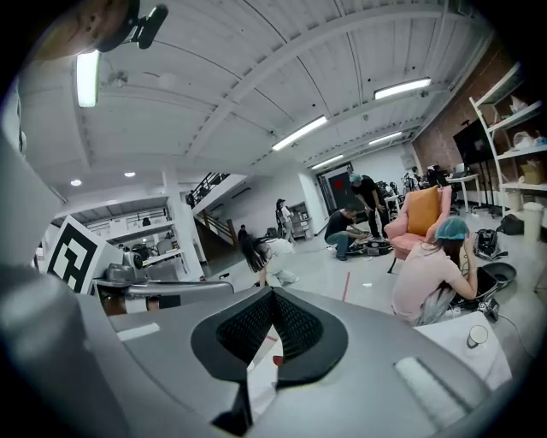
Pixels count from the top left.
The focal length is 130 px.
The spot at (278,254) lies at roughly 159 cm from the camera.
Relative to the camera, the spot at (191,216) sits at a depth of 385 cm.
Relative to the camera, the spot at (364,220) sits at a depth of 260 cm.
